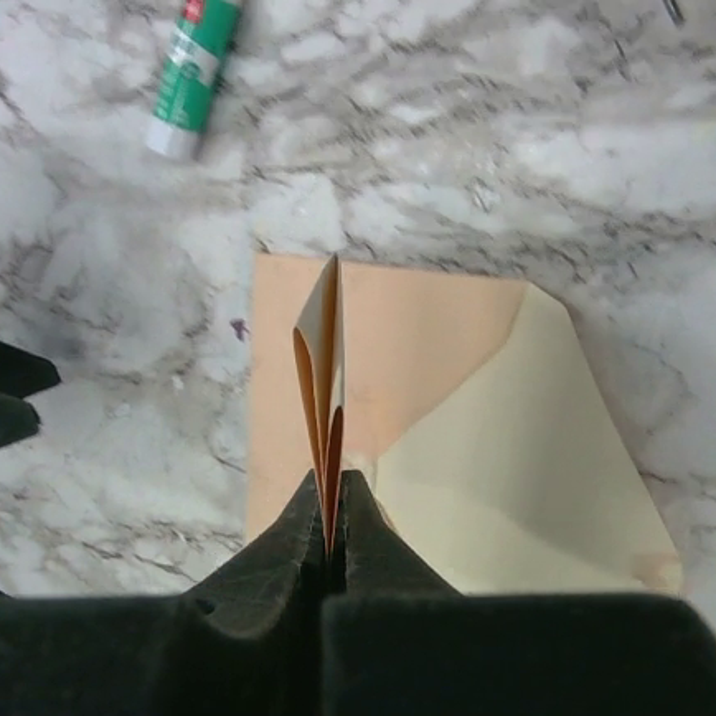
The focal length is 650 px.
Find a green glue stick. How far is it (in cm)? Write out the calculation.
Pixel: (202, 37)
Opposite edges: (163, 65), (215, 81)
Apparent size = √((215 − 163)² + (81 − 65)²) = 54 px
Actual size ≈ 2.0 cm
Distance from the camera = focal length × actual size ÷ apparent size = 650 × 2.0 ÷ 54 = 24.1 cm
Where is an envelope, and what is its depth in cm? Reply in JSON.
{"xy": [439, 383], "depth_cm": 23.2}
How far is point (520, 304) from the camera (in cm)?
21.4
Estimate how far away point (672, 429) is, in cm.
19.9
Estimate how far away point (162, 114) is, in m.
0.25
